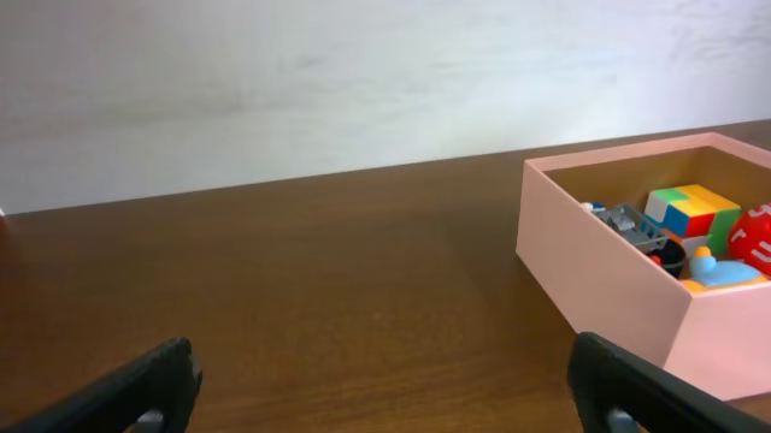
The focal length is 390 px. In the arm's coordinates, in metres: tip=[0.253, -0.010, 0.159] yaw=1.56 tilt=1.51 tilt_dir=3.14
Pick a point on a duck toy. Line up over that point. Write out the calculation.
Duck toy: at (716, 274)
Where the gripper would land: below the image
Offset right in the image ≈ 0.228 m
Offset up in the image ≈ 0.157 m
Image right, in the arm's axes = (cos(yaw), sin(yaw)) = (cos(1.56), sin(1.56)) = (0.011, 1.000)
Image up, in the arm's axes = (-sin(yaw), cos(yaw)) = (-1.000, 0.011)
Move = offset right · image right + offset up · image up = 0.228 · (0.011, 1.000) + 0.157 · (-1.000, 0.011) = (-0.154, 0.230) m
Target = tip + move = (0.253, -0.010) + (-0.154, 0.230) = (0.099, 0.220) m
Length of the move = √((-0.154)² + 0.230²) = 0.277 m
Lined up already (within 0.02 m)? 0.277 ≥ 0.02, so no
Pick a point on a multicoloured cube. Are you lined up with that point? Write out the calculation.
Multicoloured cube: at (687, 209)
Where the gripper would land: below the image
Offset right in the image ≈ 0.262 m
Offset up in the image ≈ 0.245 m
Image right, in the arm's axes = (cos(yaw), sin(yaw)) = (cos(1.56), sin(1.56)) = (0.011, 1.000)
Image up, in the arm's axes = (-sin(yaw), cos(yaw)) = (-1.000, 0.011)
Move = offset right · image right + offset up · image up = 0.262 · (0.011, 1.000) + 0.245 · (-1.000, 0.011) = (-0.242, 0.265) m
Target = tip + move = (0.253, -0.010) + (-0.242, 0.265) = (0.011, 0.255) m
Length of the move = √((-0.242)² + 0.265²) = 0.359 m
Lined up (within 0.02 m)? 0.359 ≥ 0.02, so no
